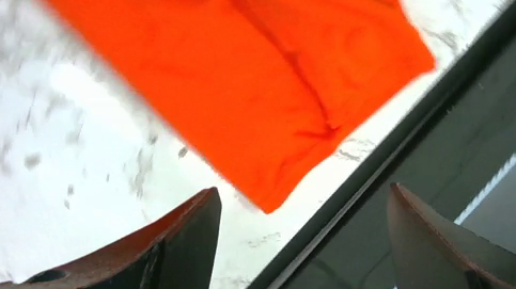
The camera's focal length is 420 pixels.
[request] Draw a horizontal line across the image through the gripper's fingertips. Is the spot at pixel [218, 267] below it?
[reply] Yes
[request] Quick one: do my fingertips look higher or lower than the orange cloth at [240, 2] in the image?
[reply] Lower
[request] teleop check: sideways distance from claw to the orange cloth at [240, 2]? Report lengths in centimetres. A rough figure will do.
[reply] Left: 4 centimetres
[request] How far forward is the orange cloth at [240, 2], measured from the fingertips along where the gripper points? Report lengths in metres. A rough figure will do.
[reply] ~0.19 metres
